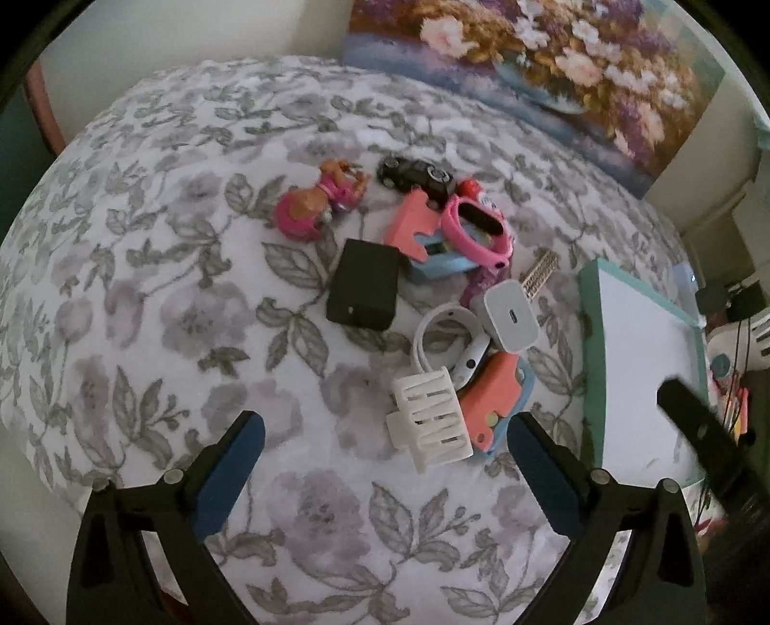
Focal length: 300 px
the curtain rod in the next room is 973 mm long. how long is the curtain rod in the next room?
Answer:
the curtain rod is 973 mm long.
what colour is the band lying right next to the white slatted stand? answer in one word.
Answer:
white
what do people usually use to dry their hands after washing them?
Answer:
a towel
Width across the black box at (365, 285), please. (Unit: millimetres) Just the number.
Answer:
41
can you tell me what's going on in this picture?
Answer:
a gripper is over a table with a patterned cloth, where small toys, wristbands, a black box and other bits are scattered near a white tray with a green rim.
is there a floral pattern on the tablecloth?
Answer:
yes, the tablecloth has a floral pattern.
